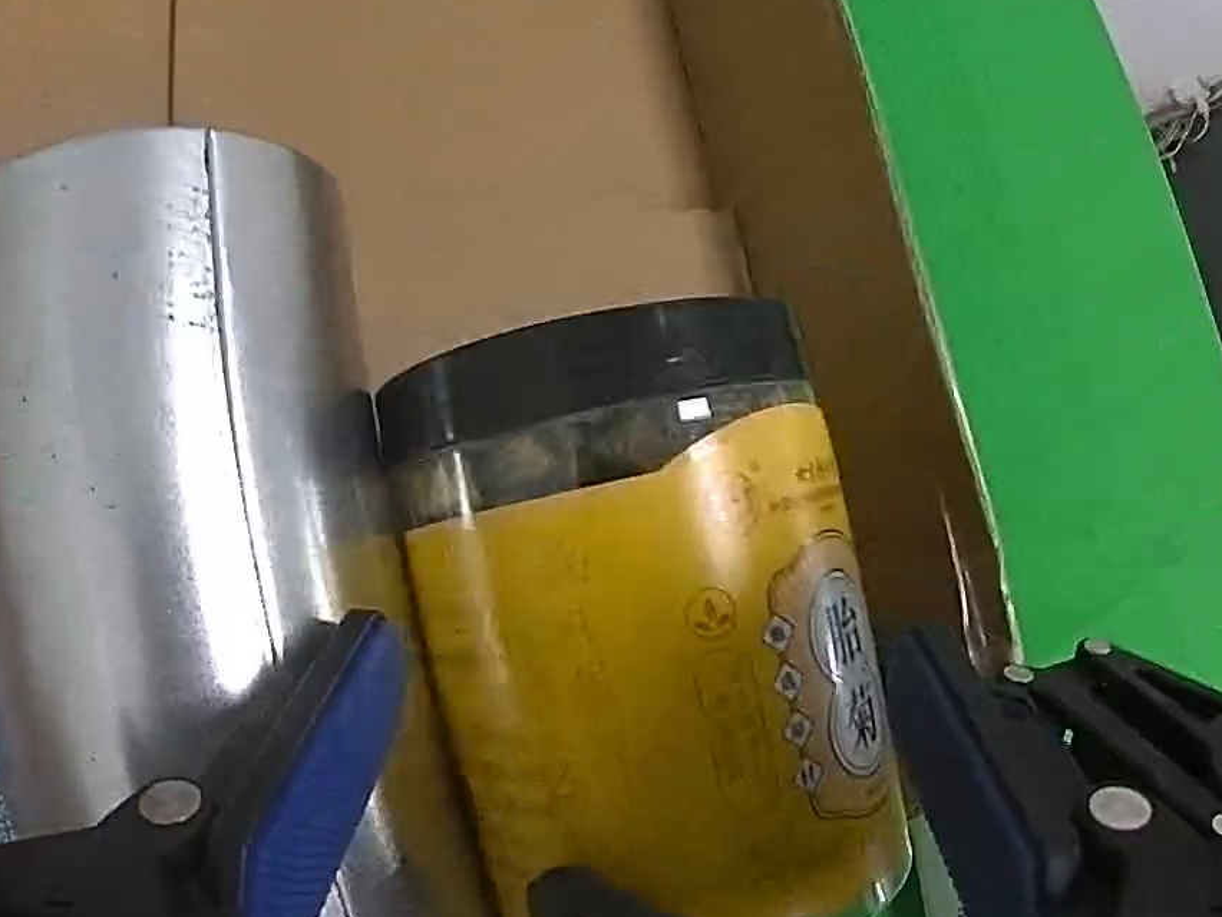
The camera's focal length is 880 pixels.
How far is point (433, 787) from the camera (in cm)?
12.8
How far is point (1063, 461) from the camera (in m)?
0.367
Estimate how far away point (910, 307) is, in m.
0.225
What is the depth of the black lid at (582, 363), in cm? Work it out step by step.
Physical span ≈ 1.4 cm
Opposite edges: (573, 318), (592, 409)
Apparent span = √((592 − 573)² + (409 − 318)²) = 93 px
Distance = focal length × physical span / apparent span = 880 × 1.4 / 93 = 13.2 cm
